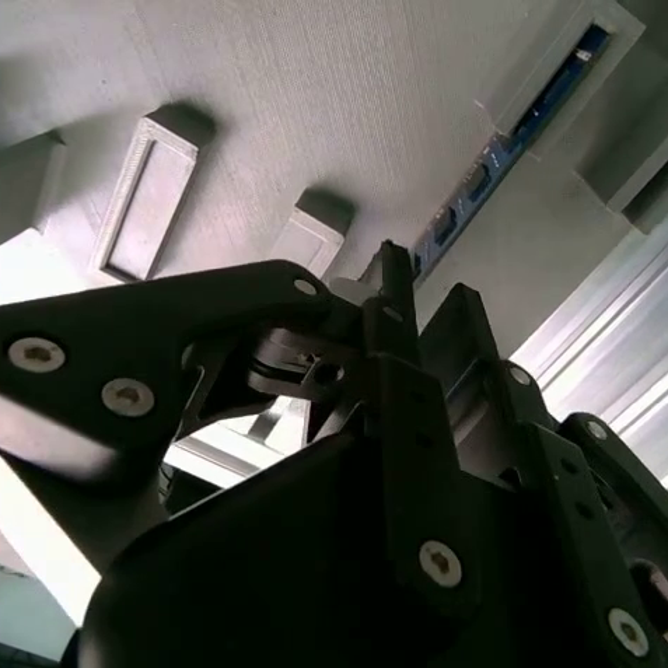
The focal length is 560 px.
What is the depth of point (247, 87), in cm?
15.3
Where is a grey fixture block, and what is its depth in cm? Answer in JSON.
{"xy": [168, 140], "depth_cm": 15.2}
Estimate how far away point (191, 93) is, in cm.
15.5
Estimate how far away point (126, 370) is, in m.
0.076
